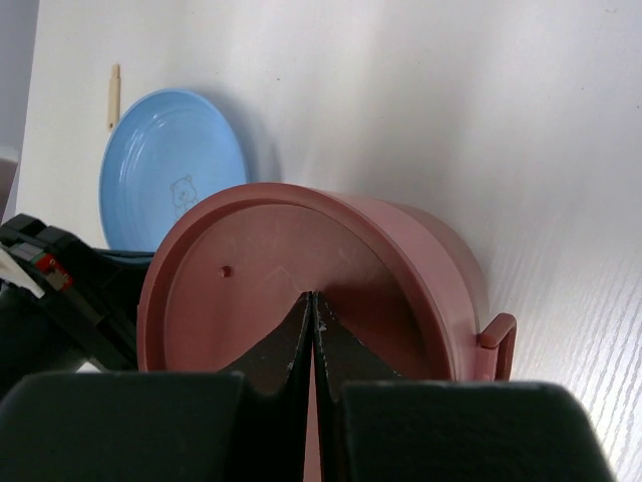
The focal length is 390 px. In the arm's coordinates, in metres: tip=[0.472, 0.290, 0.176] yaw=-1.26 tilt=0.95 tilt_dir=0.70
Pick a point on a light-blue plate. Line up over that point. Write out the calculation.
Light-blue plate: pixel (173, 153)
Where the gripper would land: (412, 268)
Offset right in the image ≈ -0.238 m
Offset up in the image ≈ 0.105 m
Image right, in the arm's axes = (cos(yaw), sin(yaw)) = (cos(-1.26), sin(-1.26)) = (0.306, -0.952)
Image up, in the arm's axes = (-sin(yaw), cos(yaw)) = (0.952, 0.306)
Move = offset right * image right + offset up * image up = -0.238 * (0.306, -0.952) + 0.105 * (0.952, 0.306) = (0.027, 0.259) m
Target = tip + move = (0.472, 0.290) + (0.027, 0.259) = (0.499, 0.549) m
Length of the move = sqrt(0.027^2 + 0.259^2) = 0.260 m
Already lined up (within 0.02 m)? 0.260 >= 0.02, so no
